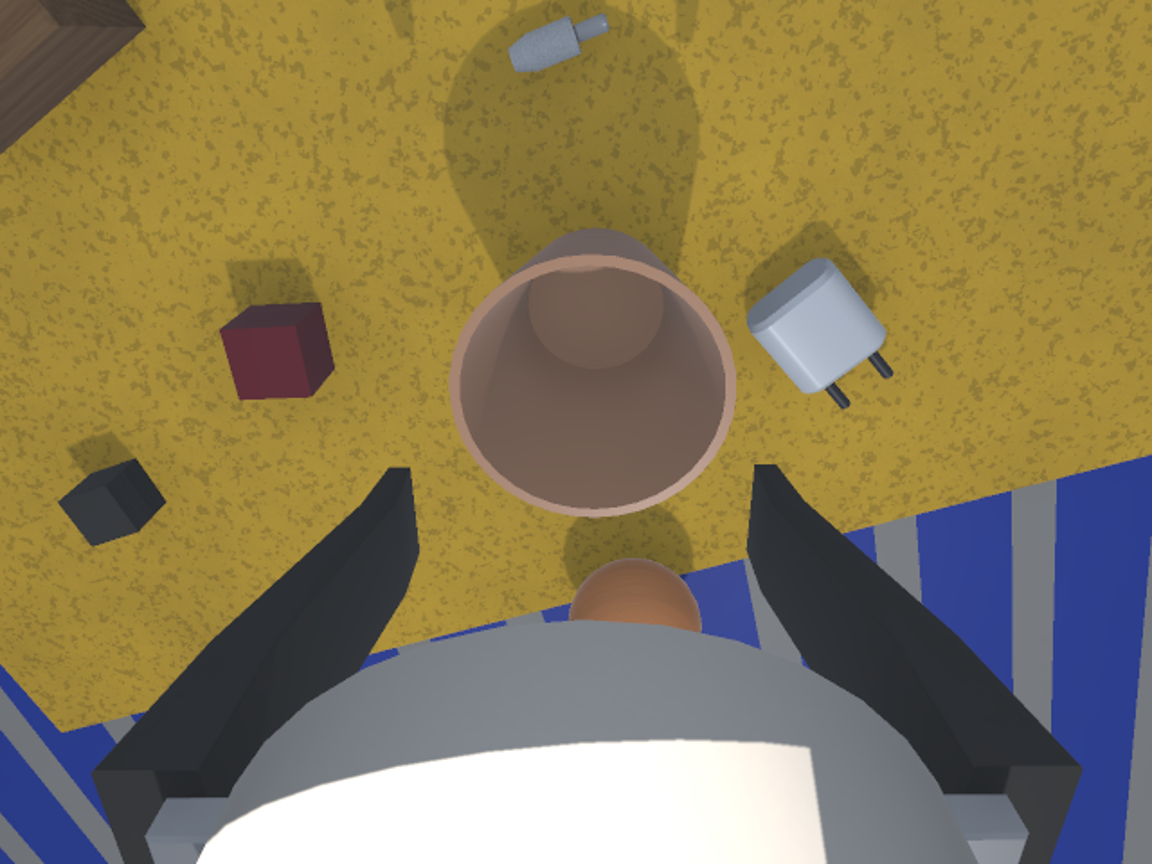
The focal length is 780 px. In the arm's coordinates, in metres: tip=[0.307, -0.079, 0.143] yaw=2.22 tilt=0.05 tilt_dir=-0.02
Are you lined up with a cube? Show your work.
Cube: pixel (278, 350)
Where the gripper would land: (593, 307)
Offset right in the image ~ -0.114 m
Offset up in the image ~ -0.008 m
Image right, in the arm's axes = (cos(yaw), sin(yaw)) = (cos(2.22), sin(2.22)) = (-0.605, 0.797)
Image up, in the arm's axes = (-sin(yaw), cos(yaw)) = (-0.797, -0.605)
Move = offset right * image right + offset up * image up = -0.114 * (-0.605, 0.797) + (-0.008) * (-0.797, -0.605) = (0.075, -0.086) m
Target = tip + move = (0.307, -0.079) + (0.075, -0.086) = (0.382, -0.165) m
Distance to move = sqrt(0.075**2 + (-0.086)**2) = 0.114 m
Lined up (within 0.02 m)? 0.114 >= 0.02, so no
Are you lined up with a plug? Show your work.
Plug: pixel (818, 328)
Where the gripper would land: (593, 307)
Offset right in the image ~ 0.079 m
Offset up in the image ~ -0.001 m
Image right, in the arm's axes = (cos(yaw), sin(yaw)) = (cos(2.22), sin(2.22)) = (-0.605, 0.797)
Image up, in the arm's axes = (-sin(yaw), cos(yaw)) = (-0.797, -0.605)
Move = offset right * image right + offset up * image up = 0.079 * (-0.605, 0.797) + (-0.001) * (-0.797, -0.605) = (-0.047, 0.064) m
Target = tip + move = (0.307, -0.079) + (-0.047, 0.064) = (0.260, -0.015) m
Distance to move = sqrt((-0.047)**2 + 0.064**2) = 0.079 m
Lined up (within 0.02 m)? 0.079 >= 0.02, so no
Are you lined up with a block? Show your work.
Block: pixel (112, 503)
Where the gripper would land: (593, 307)
Offset right in the image ~ -0.198 m
Offset up in the image ~ -0.077 m
Image right, in the arm's axes = (cos(yaw), sin(yaw)) = (cos(2.22), sin(2.22)) = (-0.605, 0.797)
Image up, in the arm's axes = (-sin(yaw), cos(yaw)) = (-0.797, -0.605)
Move = offset right * image right + offset up * image up = -0.198 * (-0.605, 0.797) + (-0.077) * (-0.797, -0.605) = (0.181, -0.111) m
Target = tip + move = (0.307, -0.079) + (0.181, -0.111) = (0.488, -0.190) m
Distance to move = sqrt(0.181**2 + (-0.111)**2) = 0.212 m
Lined up (within 0.02 m)? 0.212 >= 0.02, so no
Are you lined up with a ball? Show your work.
Ball: pixel (636, 596)
Where the gripper would land: (593, 307)
Offset right in the image ~ 0.018 m
Offset up in the image ~ -0.108 m
Image right, in the arm's axes = (cos(yaw), sin(yaw)) = (cos(2.22), sin(2.22)) = (-0.605, 0.797)
Image up, in the arm's axes = (-sin(yaw), cos(yaw)) = (-0.797, -0.605)
Move = offset right * image right + offset up * image up = 0.018 * (-0.605, 0.797) + (-0.108) * (-0.797, -0.605) = (0.075, 0.080) m
Target = tip + move = (0.307, -0.079) + (0.075, 0.080) = (0.382, 0.001) m
Distance to move = sqrt(0.075**2 + 0.080**2) = 0.110 m
Lined up (within 0.02 m)? 0.110 >= 0.02, so no
